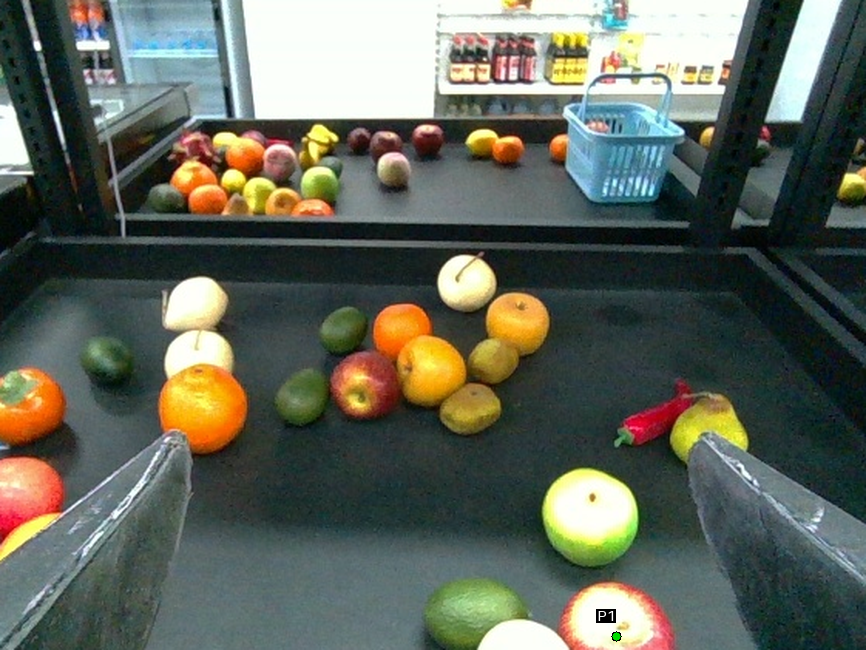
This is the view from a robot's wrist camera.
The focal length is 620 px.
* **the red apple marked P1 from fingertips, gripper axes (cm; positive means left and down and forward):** [-15.8, +34.8, +18.9]
